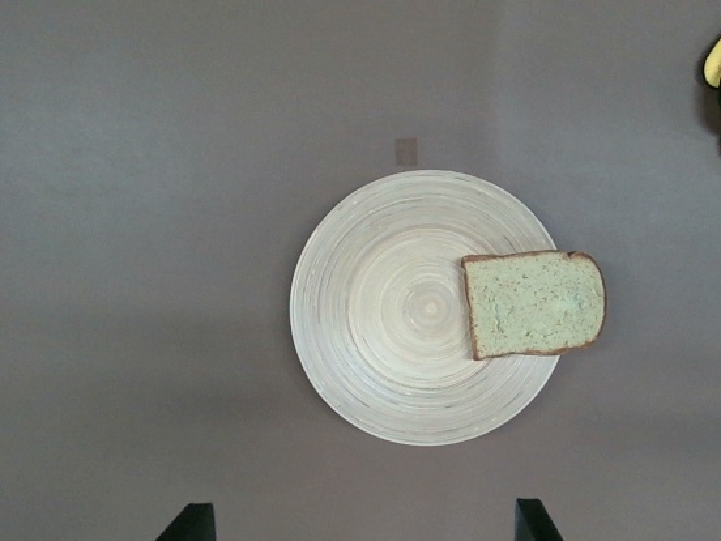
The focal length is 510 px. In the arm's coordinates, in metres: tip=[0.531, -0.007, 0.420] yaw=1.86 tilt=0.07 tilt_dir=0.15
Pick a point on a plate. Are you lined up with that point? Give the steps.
Plate: pixel (379, 307)
Where the gripper would land: (394, 314)
Error right in the image ≈ -0.017 m
Error up in the image ≈ 0.008 m
Image right, in the arm's axes = (cos(yaw), sin(yaw)) = (cos(1.86), sin(1.86)) = (-0.285, 0.958)
Image up, in the arm's axes = (-sin(yaw), cos(yaw)) = (-0.958, -0.285)
Move = error right × image right + error up × image up = -0.017 × (-0.285, 0.958) + 0.008 × (-0.958, -0.285) = (-0.003, -0.019) m
Goal = tip + move = (0.531, -0.007) + (-0.003, -0.019) = (0.528, -0.026) m
Distance to move = √((-0.003)² + (-0.019)²) = 0.019 m
Lined up (within 0.02 m)? 0.019 < 0.02, so yes
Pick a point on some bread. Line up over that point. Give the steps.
Bread: pixel (536, 303)
Where the gripper would land: (394, 314)
Error right in the image ≈ 0.149 m
Error up in the image ≈ 0.015 m
Image right, in the arm's axes = (cos(yaw), sin(yaw)) = (cos(1.86), sin(1.86)) = (-0.285, 0.958)
Image up, in the arm's axes = (-sin(yaw), cos(yaw)) = (-0.958, -0.285)
Move = error right × image right + error up × image up = 0.149 × (-0.285, 0.958) + 0.015 × (-0.958, -0.285) = (-0.057, 0.138) m
Goal = tip + move = (0.531, -0.007) + (-0.057, 0.138) = (0.474, 0.131) m
Distance to move = √((-0.057)² + 0.138²) = 0.149 m
Lined up before the move (within 0.02 m)? 0.149 ≥ 0.02, so no
